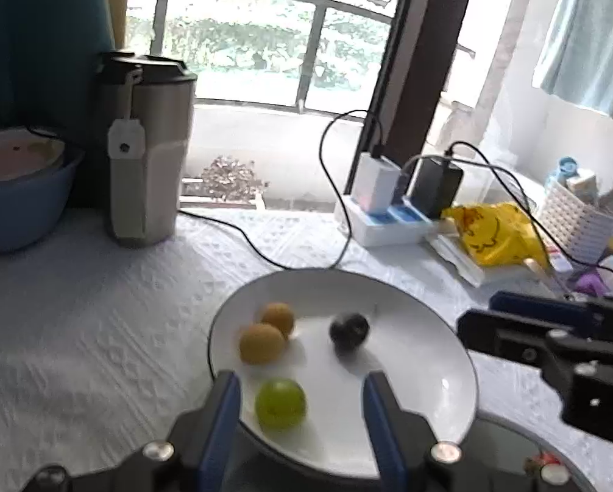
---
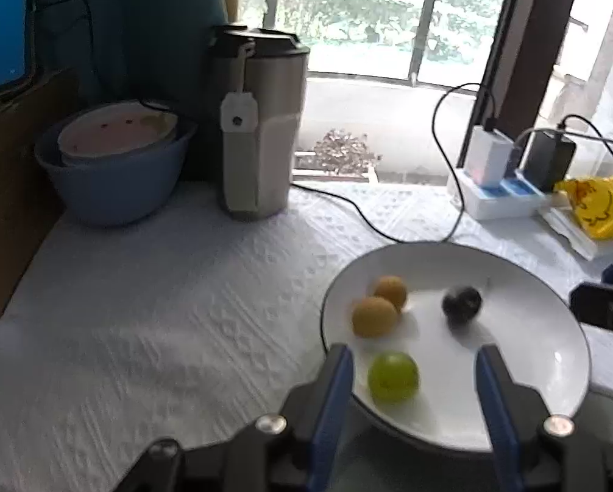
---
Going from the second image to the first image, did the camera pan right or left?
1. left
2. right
2.
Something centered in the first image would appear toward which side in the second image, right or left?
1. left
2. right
2.
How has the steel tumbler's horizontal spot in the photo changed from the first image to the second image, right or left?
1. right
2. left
1.
